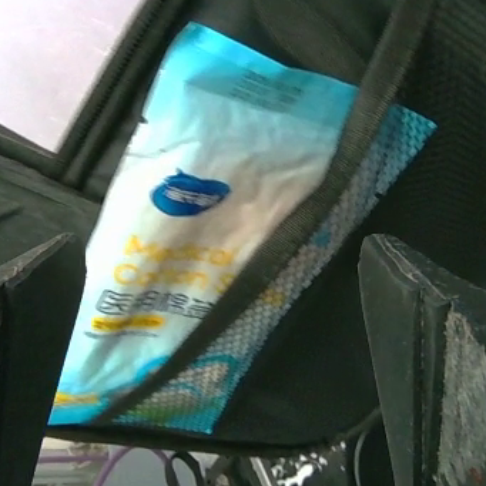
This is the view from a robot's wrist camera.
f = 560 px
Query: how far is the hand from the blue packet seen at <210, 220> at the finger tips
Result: Approximately 0.029 meters
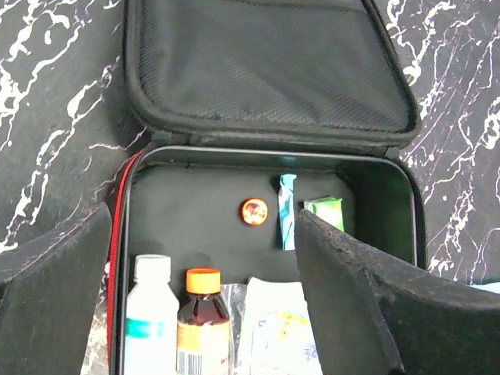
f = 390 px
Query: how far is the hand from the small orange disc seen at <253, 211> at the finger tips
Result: Approximately 0.225 meters
